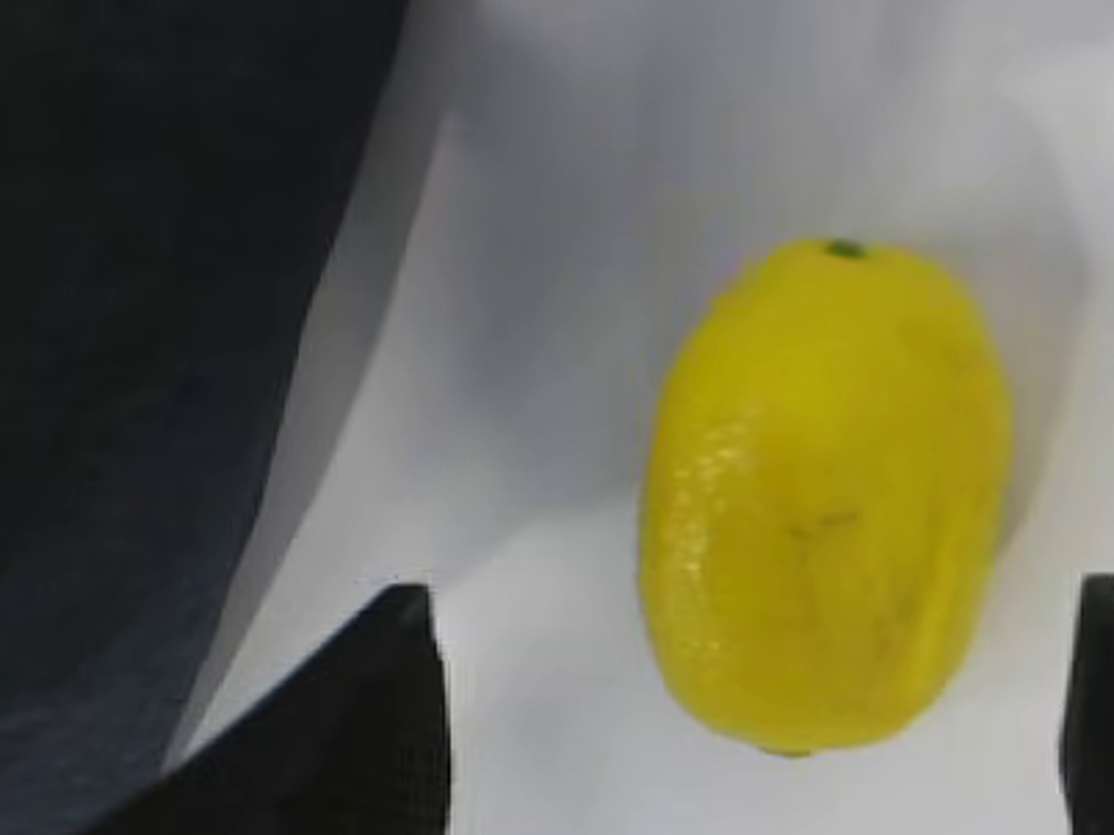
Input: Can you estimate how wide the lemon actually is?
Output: around 5 centimetres
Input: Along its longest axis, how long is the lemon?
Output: around 7 centimetres
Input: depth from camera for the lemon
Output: around 17 centimetres
